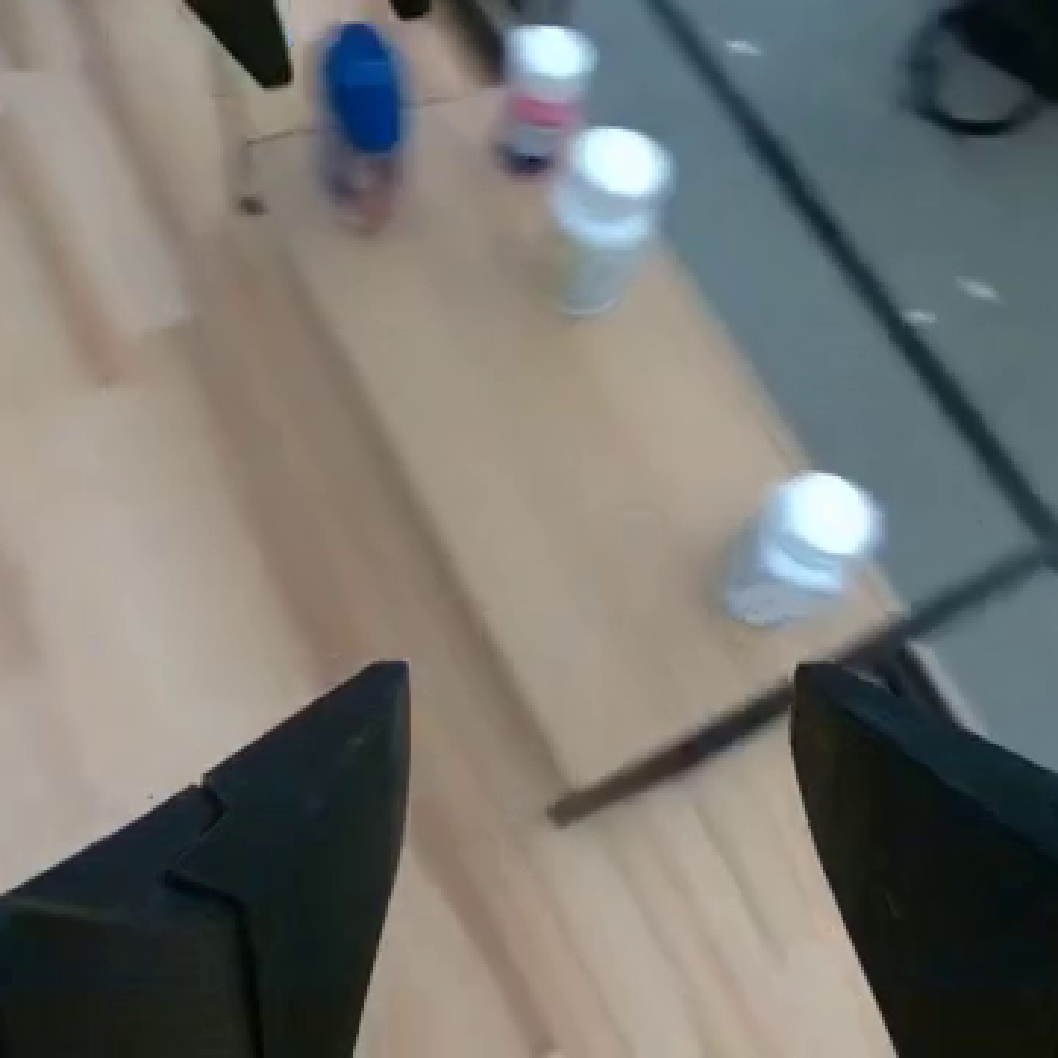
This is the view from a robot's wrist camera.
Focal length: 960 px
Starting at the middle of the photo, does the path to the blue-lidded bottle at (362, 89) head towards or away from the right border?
away from
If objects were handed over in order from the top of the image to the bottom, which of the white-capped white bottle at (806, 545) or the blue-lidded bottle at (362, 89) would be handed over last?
the white-capped white bottle
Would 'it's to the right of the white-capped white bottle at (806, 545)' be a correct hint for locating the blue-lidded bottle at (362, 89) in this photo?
no
